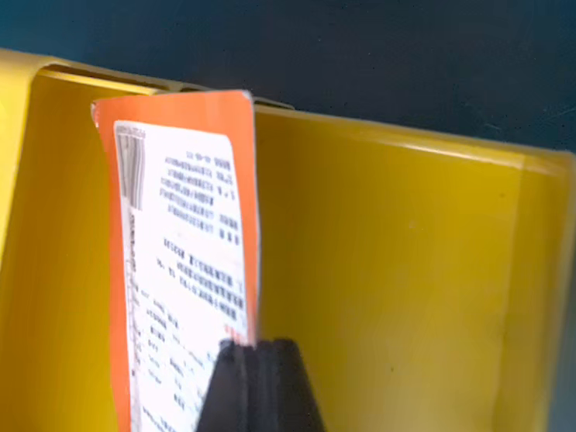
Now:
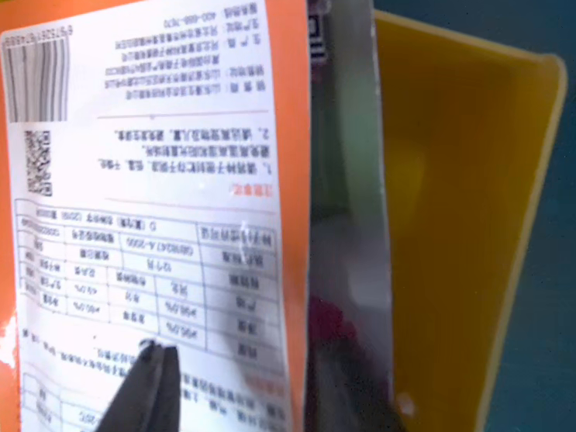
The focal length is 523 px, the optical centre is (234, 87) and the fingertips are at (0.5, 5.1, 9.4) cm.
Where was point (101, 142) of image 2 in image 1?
[157, 241]
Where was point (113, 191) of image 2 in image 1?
[162, 287]
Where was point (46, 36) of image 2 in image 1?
[135, 133]
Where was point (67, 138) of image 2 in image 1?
[142, 227]
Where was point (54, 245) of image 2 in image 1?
[138, 313]
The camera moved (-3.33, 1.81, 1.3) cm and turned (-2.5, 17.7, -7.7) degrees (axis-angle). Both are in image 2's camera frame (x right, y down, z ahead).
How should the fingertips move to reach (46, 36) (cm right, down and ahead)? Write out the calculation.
Match in image 1: (135, 133)
Lens distortion: small
Without the rotation = (135, 133) rotated by (2.5, -17.7, 7.7) degrees = (-53, 87)
Parallax in x = -53 - 46 = -99 px
Pixels from centre = -53 - 234 = -287 px
Depth = (focal length × move right - pixels from centre × move ahead) / parallax = (523 × (-3.33) - (-287) × 1.3) / (-99) = (-1741.59 - (-373.1)) / (-99) = -1368.49 / (-99) = 13.8 cm
Right of the camera ≈ -5.0 cm
Down from the camera ≈ -1.2 cm
From the fingertips = (right, down, depth) - fingertips = (-5.0, -1.2, 13.8) - (0.5, 5.1, 9.4) = (-5.5, -6.3, 4.4) cm
Between the fingers? no
